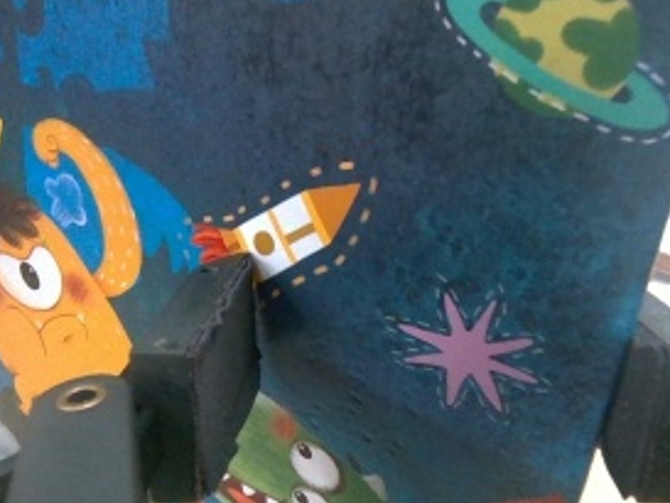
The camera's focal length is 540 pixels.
- distance the cover seen at (450, 153) and the spot at (627, 300)
(1) 2.2 in
(2) 1.2 in
- 2
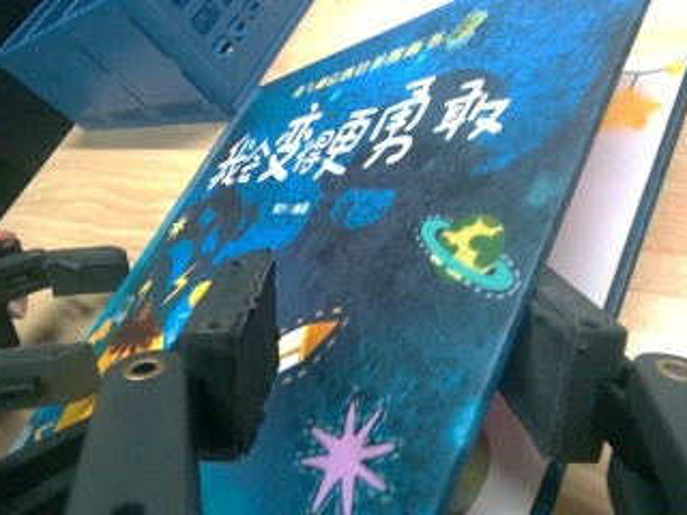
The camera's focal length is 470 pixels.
- distance the spot at (299, 280) and the spot at (183, 406)
(1) 1.9 in
(2) 3.1 in
(3) 1.1 in
(4) 5.0 in
- 2
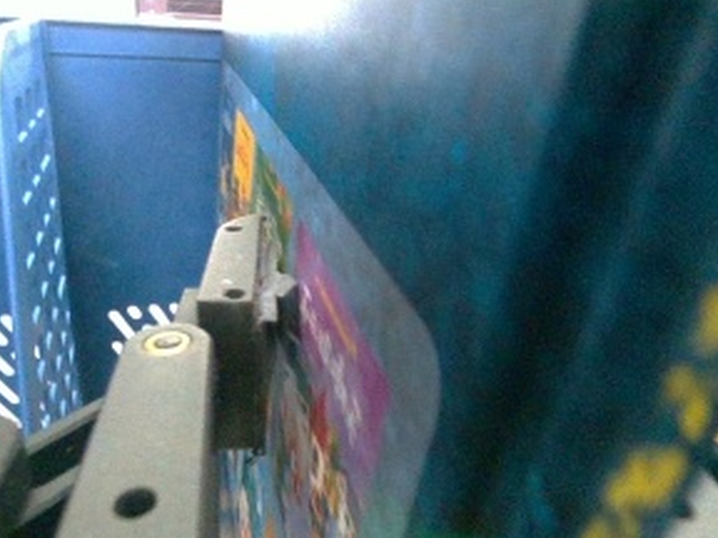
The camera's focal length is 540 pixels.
- distance the spot at (138, 272) and the spot at (53, 250)
(1) 1.3 in
(2) 2.2 in
- 2
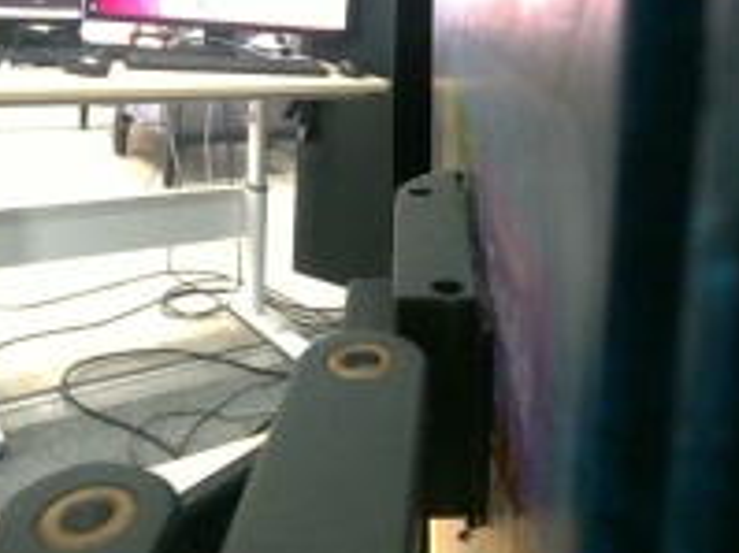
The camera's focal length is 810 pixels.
- distance the spot at (324, 157) and the spot at (53, 495)
(1) 86.2 in
(2) 39.7 in
- 1
